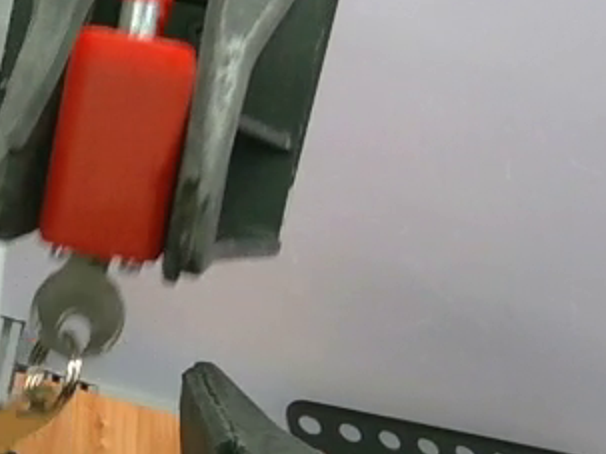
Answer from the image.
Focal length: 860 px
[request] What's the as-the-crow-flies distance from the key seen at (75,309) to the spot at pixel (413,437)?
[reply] about 806 mm
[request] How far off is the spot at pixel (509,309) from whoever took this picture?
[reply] about 909 mm
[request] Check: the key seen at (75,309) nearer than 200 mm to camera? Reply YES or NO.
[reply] YES
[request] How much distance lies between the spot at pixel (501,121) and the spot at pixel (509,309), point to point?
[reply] about 205 mm
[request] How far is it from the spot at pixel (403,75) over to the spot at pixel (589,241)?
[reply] about 255 mm
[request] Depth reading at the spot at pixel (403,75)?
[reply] about 766 mm
